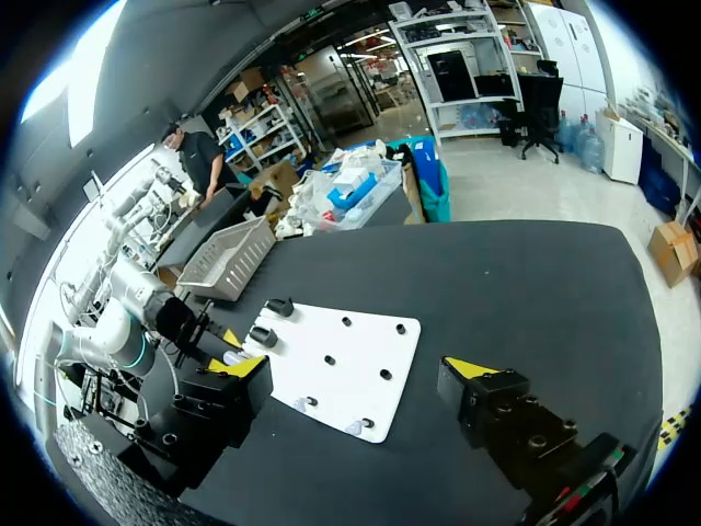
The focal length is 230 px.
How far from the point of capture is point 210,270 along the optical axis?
2.364ft

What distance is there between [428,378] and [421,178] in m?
1.204

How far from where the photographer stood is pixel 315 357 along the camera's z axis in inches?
12.03

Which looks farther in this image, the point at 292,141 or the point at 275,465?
the point at 292,141

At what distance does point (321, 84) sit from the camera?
3.546m

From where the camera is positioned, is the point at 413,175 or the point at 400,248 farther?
the point at 413,175

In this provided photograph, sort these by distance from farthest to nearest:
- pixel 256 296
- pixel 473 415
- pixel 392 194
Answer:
pixel 392 194 > pixel 256 296 > pixel 473 415

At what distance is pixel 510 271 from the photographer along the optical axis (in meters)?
0.272

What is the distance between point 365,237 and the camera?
1.494 ft

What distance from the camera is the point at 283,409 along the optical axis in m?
0.274

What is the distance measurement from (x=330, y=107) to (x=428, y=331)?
5.224 metres

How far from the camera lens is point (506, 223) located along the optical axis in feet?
1.082

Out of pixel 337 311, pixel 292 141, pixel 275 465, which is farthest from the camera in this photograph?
pixel 292 141

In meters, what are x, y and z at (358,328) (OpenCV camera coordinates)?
(0.004, 0.073, 0.311)

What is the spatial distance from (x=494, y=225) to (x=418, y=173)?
981 millimetres

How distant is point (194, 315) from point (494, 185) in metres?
2.109

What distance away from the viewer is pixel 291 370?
0.306m

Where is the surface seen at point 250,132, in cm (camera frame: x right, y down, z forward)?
(-184.7, -251.6, 318.9)

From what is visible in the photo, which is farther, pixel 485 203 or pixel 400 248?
pixel 485 203

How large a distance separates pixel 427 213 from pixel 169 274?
3.124 m

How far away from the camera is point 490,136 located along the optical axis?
2.261m

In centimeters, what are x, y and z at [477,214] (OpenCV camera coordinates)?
(88.5, -44.4, 147.9)

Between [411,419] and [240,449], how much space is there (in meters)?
0.262
